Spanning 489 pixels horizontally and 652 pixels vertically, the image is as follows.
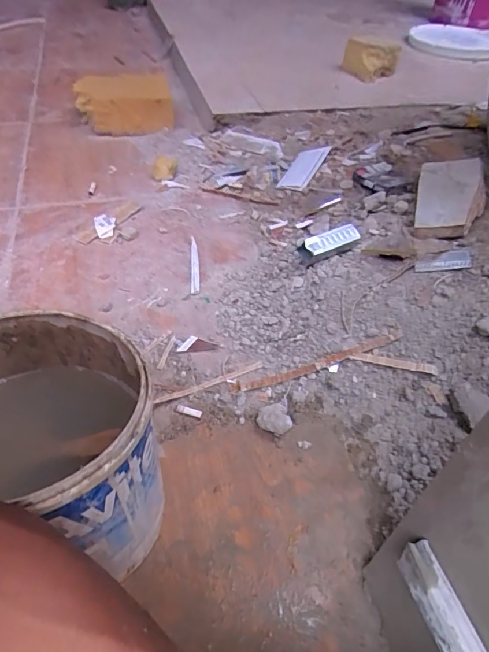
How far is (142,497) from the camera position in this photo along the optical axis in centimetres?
33.5

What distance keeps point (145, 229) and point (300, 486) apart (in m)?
0.50

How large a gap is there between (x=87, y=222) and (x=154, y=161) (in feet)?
0.70

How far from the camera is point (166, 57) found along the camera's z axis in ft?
4.40

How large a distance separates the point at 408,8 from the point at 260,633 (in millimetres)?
1953

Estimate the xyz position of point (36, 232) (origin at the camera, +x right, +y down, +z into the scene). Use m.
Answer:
(-0.349, -0.152, 0.749)

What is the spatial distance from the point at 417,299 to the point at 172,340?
12.80 inches

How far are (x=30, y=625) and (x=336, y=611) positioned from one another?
0.901ft

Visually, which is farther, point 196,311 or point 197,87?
point 197,87

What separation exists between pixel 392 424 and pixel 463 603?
0.821 feet

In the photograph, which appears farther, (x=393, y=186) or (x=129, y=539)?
(x=393, y=186)

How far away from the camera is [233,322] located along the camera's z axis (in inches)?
24.19

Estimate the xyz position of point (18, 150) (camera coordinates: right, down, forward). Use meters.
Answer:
(-0.464, -0.353, 0.937)

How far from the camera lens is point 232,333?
60.3 centimetres

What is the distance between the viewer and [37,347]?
0.38 metres

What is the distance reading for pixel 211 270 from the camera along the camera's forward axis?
696 millimetres

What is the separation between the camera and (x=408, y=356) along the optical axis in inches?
21.21

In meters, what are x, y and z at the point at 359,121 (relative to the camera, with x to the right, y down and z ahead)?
(0.242, -0.425, 0.999)

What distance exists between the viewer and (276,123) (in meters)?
1.03

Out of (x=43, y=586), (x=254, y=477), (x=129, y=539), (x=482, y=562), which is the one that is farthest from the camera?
(x=254, y=477)

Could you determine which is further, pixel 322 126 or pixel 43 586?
pixel 322 126

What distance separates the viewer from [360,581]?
0.38 meters

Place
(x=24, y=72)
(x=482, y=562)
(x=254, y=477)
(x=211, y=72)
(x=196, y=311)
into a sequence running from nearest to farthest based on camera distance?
(x=482, y=562) < (x=254, y=477) < (x=196, y=311) < (x=211, y=72) < (x=24, y=72)
